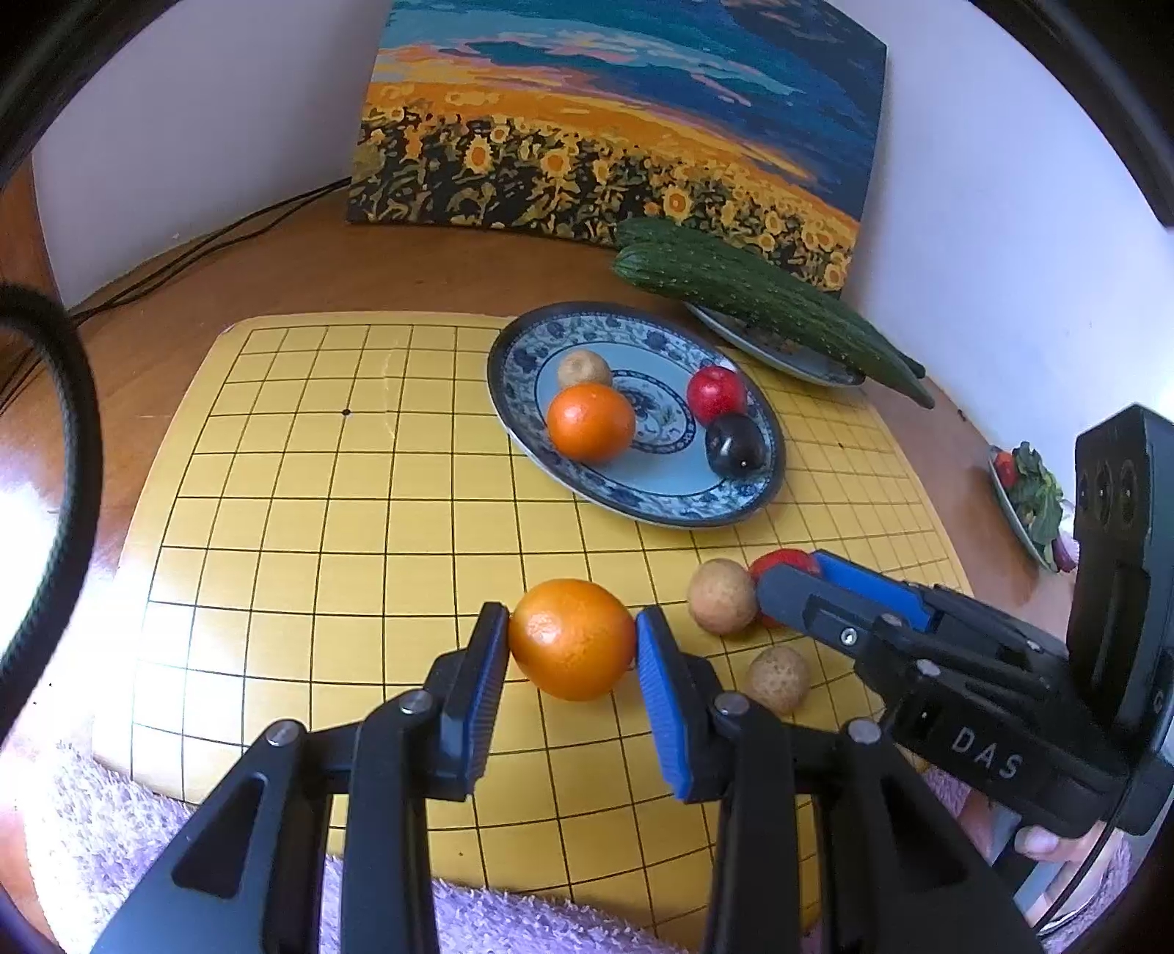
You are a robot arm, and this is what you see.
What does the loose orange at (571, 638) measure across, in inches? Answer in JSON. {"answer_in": 1.3}
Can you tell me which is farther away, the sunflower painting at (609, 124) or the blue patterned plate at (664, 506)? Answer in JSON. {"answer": "sunflower painting"}
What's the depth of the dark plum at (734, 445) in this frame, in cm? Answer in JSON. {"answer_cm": 17.9}
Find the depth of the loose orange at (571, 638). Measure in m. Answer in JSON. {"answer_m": 0.108}
